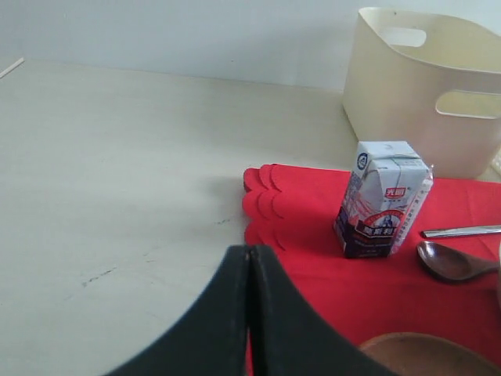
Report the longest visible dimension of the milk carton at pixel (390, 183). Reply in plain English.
Measured end to end, the milk carton at pixel (390, 183) is approximately 106 mm.
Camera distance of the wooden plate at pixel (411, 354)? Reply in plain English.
In camera coordinates, the wooden plate at pixel (411, 354) has a depth of 276 mm.
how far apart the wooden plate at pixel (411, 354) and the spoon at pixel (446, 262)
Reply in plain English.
A straight line from the wooden plate at pixel (411, 354) to the spoon at pixel (446, 262) would be 108 mm long.
